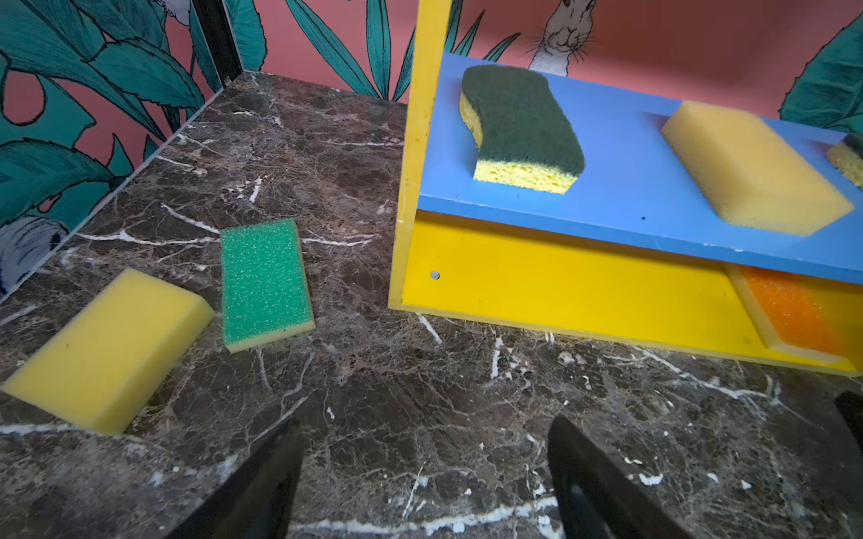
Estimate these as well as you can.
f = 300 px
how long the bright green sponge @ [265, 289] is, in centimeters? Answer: About 11.5 cm.
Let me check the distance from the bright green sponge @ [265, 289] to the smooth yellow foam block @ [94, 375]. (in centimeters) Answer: About 11.7 cm.
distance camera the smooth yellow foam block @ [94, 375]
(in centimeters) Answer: About 20.7 cm.
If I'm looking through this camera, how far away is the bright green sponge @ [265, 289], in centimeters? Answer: About 27.1 cm.
